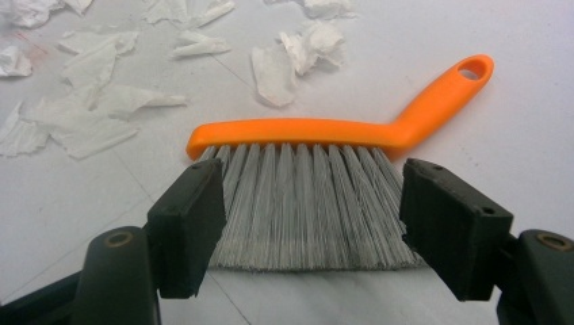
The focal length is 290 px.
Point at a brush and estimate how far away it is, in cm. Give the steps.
Position in the image: (313, 180)
Edges: (340, 120), (378, 269)
Span in pixels = √((378 - 340)² + (269 - 120)²) = 154 px
True span ≈ 7.6 cm
Distance = focal length · true span / span in pixels = 290 · 7.6 / 154 = 14.3 cm
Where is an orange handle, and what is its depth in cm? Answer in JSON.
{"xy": [455, 87], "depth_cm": 18.0}
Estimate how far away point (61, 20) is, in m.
0.230
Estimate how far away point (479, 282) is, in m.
0.069
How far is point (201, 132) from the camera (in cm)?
16.2
